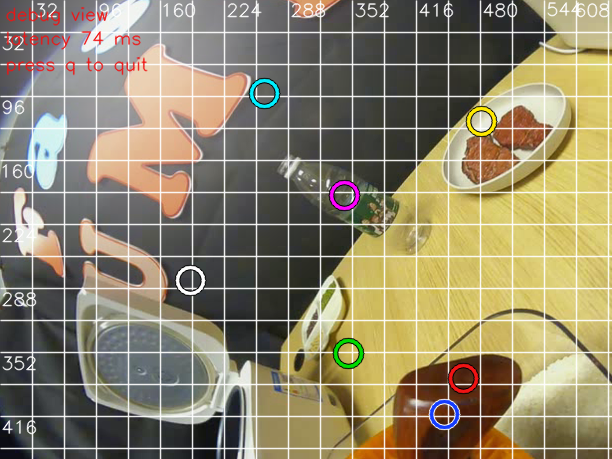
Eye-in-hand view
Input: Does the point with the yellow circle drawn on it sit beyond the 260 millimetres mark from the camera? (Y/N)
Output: Y
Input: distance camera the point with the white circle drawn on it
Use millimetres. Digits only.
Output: 722
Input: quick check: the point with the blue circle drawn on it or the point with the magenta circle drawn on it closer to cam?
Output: point with the blue circle drawn on it
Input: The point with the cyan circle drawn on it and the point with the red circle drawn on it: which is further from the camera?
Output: point with the cyan circle drawn on it
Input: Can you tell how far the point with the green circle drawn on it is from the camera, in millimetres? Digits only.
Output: 442
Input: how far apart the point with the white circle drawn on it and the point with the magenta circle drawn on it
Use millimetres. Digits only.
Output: 510
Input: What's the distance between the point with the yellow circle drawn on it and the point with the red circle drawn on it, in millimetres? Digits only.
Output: 441
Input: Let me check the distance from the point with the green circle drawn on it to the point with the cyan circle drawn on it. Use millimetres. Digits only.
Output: 518
